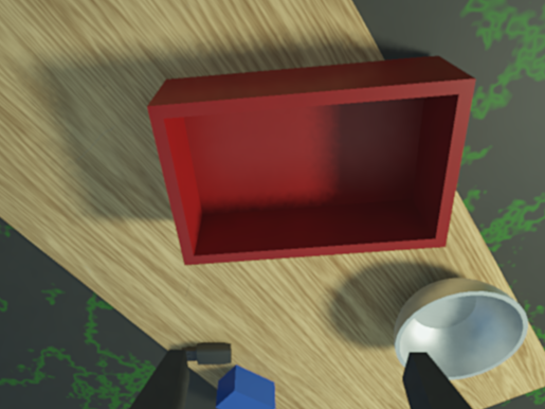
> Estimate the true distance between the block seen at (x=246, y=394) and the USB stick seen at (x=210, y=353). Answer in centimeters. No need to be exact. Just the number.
4
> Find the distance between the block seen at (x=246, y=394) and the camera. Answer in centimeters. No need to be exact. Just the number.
33
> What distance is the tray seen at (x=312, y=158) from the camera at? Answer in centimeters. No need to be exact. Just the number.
25
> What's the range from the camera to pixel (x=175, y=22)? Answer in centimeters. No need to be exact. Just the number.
21
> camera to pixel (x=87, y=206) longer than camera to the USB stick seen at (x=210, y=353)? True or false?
false
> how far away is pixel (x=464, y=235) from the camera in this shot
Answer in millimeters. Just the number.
283
